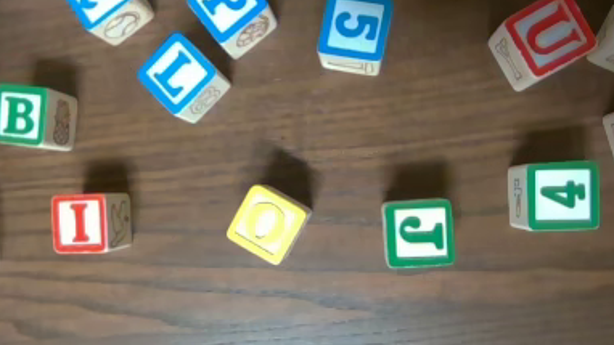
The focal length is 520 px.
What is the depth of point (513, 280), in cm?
26.3
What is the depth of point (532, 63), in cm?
22.8
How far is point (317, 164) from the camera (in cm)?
27.5
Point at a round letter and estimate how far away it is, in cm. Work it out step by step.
Pixel: (269, 223)
Endpoints: (266, 202), (266, 243)
Apparent span = 243 − 202 = 41 px
Physical span ≈ 1.9 cm
Distance from the camera = focal length × physical span ÷ apparent span = 520 × 1.9 ÷ 41 = 24.1 cm
